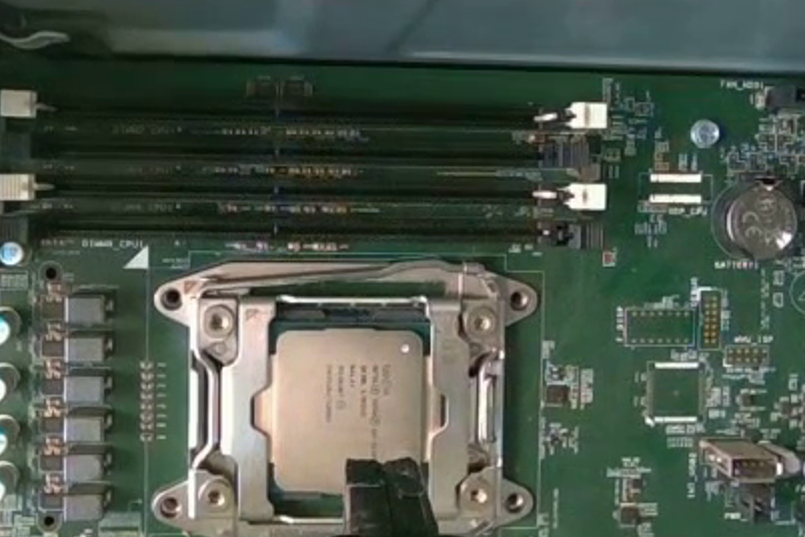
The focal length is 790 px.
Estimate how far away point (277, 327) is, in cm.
20.7
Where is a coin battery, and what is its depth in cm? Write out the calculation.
Position in the image: (753, 219)
Opposite edges: (711, 219), (797, 219)
Span in the image = 797 - 711 = 86 px
Physical span: about 2.3 cm
Depth = focal length * physical span / span in the image = 790 * 2.3 / 86 = 21.1 cm
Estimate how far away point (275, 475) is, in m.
0.206
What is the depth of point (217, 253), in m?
0.212
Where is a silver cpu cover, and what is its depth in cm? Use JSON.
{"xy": [209, 377], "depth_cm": 20.7}
